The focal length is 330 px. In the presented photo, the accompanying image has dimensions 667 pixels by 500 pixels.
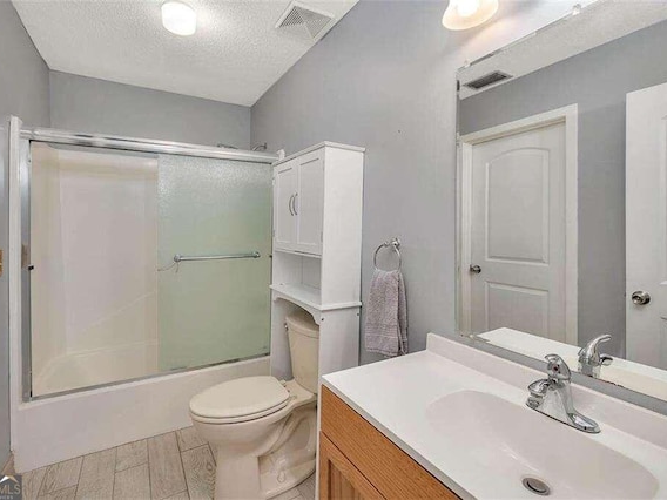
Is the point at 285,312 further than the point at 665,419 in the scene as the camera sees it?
Yes

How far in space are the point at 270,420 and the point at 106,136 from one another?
171 centimetres

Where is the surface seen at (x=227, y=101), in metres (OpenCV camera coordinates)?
(-0.94, -1.31, 2.92)

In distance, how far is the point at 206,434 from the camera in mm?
1404

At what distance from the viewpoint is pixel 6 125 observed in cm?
149

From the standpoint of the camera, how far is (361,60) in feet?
5.36

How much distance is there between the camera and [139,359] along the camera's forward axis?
2.47m

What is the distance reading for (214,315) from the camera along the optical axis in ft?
7.30

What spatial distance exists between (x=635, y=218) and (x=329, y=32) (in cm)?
171

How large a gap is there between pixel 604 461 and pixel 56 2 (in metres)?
2.72

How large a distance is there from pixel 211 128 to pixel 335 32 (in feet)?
5.05

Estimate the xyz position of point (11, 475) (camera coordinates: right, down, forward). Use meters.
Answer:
(-1.46, 1.02, 1.47)

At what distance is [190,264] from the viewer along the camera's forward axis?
7.02ft

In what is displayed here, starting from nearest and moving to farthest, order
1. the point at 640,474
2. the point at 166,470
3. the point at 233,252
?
1. the point at 640,474
2. the point at 166,470
3. the point at 233,252

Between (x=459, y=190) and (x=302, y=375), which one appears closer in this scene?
(x=459, y=190)

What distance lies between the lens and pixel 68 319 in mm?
2495

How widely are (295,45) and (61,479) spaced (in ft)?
8.59

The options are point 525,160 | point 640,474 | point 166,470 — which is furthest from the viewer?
point 166,470

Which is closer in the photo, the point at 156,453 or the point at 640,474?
the point at 640,474

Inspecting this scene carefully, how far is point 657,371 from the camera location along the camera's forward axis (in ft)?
2.55

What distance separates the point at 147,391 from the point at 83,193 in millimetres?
1641

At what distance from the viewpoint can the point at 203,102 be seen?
2861 millimetres

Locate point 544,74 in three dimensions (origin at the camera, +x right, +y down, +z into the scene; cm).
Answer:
(60, -50, 97)
